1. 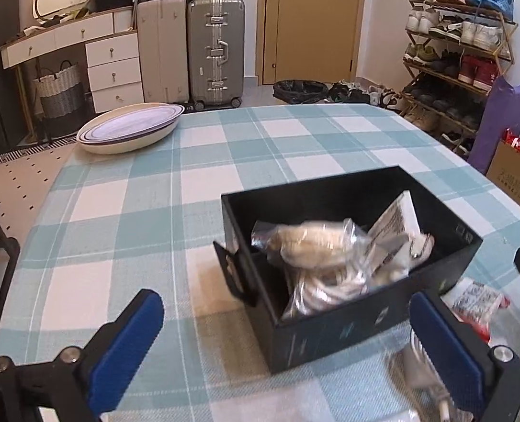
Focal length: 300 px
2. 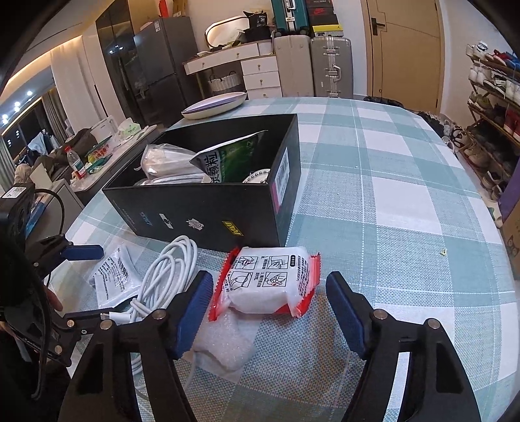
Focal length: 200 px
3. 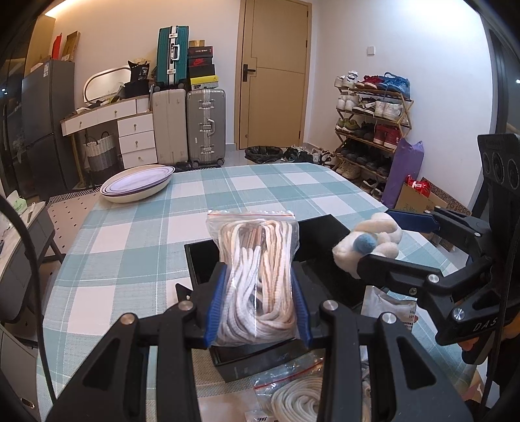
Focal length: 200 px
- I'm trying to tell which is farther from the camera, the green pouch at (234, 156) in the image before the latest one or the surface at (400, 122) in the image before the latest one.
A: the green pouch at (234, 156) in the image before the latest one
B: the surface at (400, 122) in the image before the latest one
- B
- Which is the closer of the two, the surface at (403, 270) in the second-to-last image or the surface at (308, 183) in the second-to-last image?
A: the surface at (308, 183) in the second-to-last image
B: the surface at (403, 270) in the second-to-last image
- B
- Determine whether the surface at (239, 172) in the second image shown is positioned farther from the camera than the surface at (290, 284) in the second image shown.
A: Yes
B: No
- A
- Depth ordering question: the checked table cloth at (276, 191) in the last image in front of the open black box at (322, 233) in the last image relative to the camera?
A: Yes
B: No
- B
